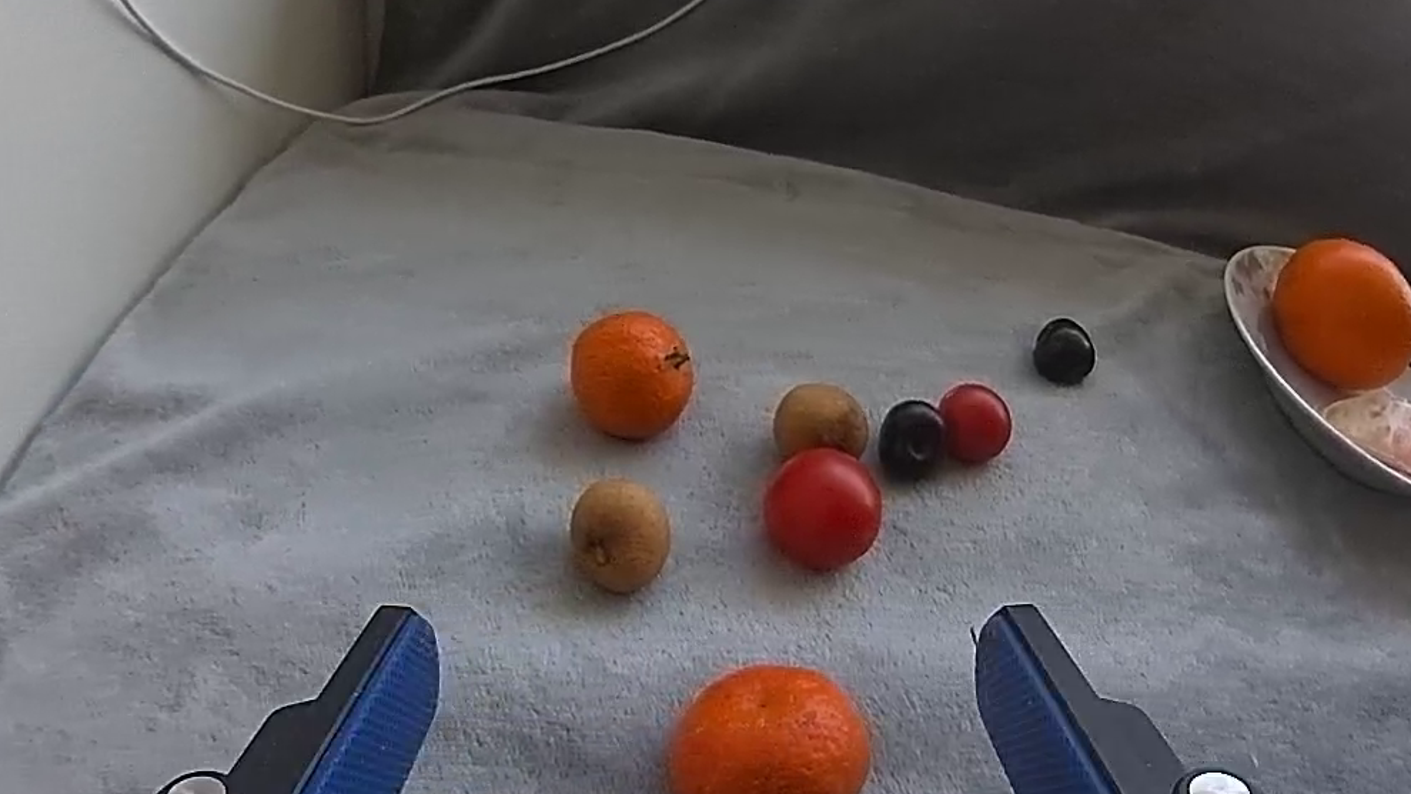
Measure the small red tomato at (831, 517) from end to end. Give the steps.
Physical span: about 3.2 cm
Edges: (780, 466), (865, 551)
Span in pixels = sqrt((865 - 780)^2 + (551 - 466)^2) = 120 px
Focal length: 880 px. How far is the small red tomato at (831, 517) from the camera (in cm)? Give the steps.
Distance from the camera = focal length * physical span / span in pixels = 880 * 3.2 / 120 = 23.5 cm
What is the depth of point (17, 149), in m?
0.19
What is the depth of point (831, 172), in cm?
39.9
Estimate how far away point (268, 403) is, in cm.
24.2
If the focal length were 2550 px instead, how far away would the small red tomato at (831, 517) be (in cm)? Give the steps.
Distance from the camera = focal length * physical span / span in pixels = 2550 * 3.2 / 120 = 68.0 cm
